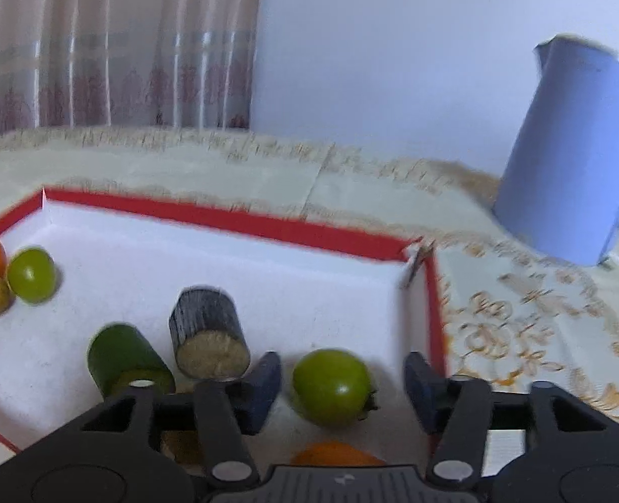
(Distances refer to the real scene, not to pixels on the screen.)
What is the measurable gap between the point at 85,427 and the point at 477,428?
0.279ft

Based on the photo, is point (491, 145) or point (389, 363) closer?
point (389, 363)

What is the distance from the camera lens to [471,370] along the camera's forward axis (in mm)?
194

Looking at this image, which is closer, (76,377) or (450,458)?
(450,458)

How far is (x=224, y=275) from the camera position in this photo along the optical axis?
0.241 meters

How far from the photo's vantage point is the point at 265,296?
22.9 centimetres

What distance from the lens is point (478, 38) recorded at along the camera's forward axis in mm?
779

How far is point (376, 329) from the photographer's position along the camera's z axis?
21.3 cm

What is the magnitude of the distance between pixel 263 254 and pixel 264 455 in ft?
0.458

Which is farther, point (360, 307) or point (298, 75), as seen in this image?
point (298, 75)

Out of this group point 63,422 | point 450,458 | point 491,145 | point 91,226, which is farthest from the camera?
point 491,145

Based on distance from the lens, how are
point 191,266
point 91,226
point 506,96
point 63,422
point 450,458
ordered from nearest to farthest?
1. point 450,458
2. point 63,422
3. point 191,266
4. point 91,226
5. point 506,96

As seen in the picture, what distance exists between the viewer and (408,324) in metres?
0.214

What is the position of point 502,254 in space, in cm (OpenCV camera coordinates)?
(17.9, 0.1, 31.8)

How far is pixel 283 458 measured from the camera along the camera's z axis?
142 mm

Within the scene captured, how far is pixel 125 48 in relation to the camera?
80.1cm

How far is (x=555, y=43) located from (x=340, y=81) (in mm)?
823

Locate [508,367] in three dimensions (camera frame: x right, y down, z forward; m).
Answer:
(0.120, 0.070, 0.197)

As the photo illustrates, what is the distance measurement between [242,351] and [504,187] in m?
0.347

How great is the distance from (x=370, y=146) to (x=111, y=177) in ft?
2.736

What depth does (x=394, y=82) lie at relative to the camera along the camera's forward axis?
3.146 feet

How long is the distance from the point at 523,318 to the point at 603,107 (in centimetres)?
22.7

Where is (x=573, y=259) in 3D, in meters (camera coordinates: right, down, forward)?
(0.274, 0.005, 0.324)
